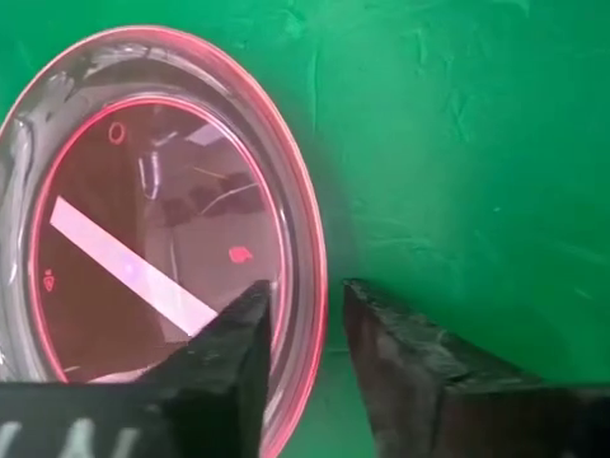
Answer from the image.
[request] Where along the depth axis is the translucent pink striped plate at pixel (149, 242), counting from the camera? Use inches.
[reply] 5.3 in
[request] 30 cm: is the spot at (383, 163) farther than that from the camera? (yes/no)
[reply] no
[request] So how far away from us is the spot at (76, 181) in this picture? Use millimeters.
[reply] 149 mm
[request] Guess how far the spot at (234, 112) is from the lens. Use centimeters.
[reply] 12.1 cm
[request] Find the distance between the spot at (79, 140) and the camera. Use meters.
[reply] 0.148 m
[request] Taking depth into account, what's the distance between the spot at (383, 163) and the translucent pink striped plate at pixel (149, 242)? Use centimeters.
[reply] 8.0 cm
